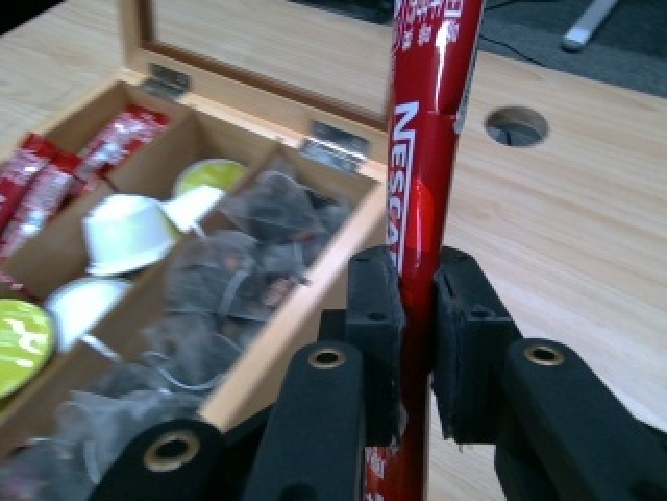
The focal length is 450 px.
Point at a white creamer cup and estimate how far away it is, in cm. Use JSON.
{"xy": [130, 234], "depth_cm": 23.4}
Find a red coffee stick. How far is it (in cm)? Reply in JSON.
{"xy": [436, 24], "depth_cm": 7.9}
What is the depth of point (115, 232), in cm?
23.3
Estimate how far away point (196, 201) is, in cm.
25.3
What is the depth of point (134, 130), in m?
0.30
